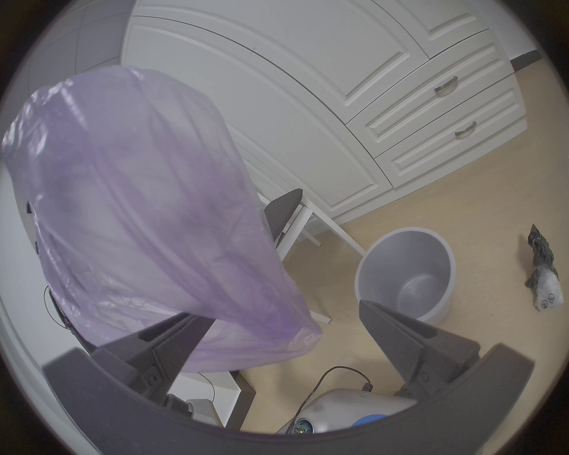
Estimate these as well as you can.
How far into the scene is the spot at (382, 252), counting from the camera, in inches?
Answer: ~14.6 inches
For this image, determine the depth of the spot at (358, 354). Use inches.
Answer: ~15.8 inches
Quick one: the spot at (249, 112) nearer the lens than the spot at (385, 315)? True or false?
Answer: false
Which has the larger depth value, the spot at (294, 202) or the spot at (364, 226)?
Answer: the spot at (364, 226)
What's the depth to the spot at (333, 203), in inches?
Answer: ~31.8 inches
How far apart are the spot at (364, 226) and the spot at (249, 112) in real space, point to point, in inches?
Answer: ~30.7 inches
What is the true 3D distance from the spot at (385, 315) to the spot at (358, 354), in inches?
Answer: ~21.8 inches
